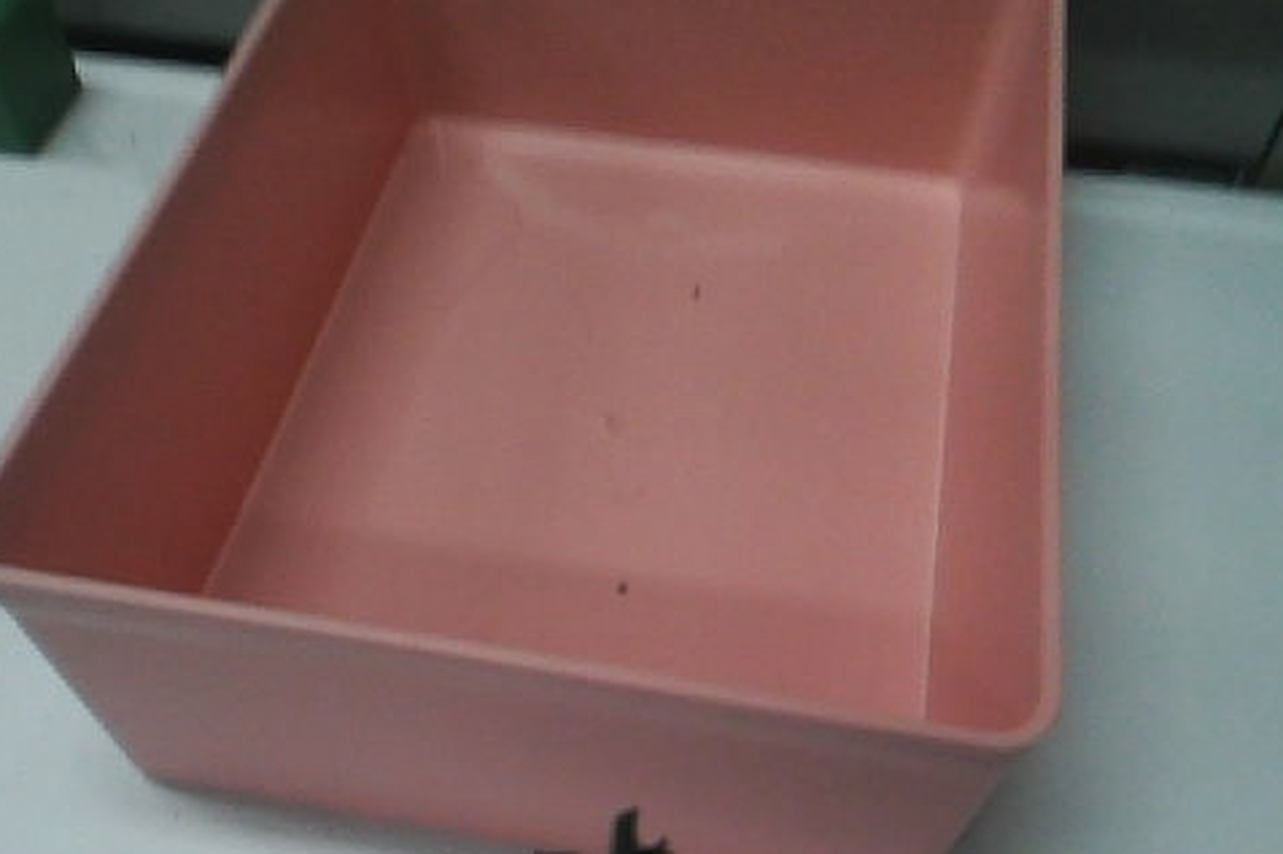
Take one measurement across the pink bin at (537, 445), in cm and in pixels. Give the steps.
Physical size ≈ 23.9 cm
Opposite edges: (9, 441), (1055, 446)
Size in the image = sqrt((1055 - 9)^2 + (446 - 441)^2) = 1046 px
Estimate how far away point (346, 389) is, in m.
0.454
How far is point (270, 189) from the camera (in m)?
0.414
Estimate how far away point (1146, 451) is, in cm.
43.8
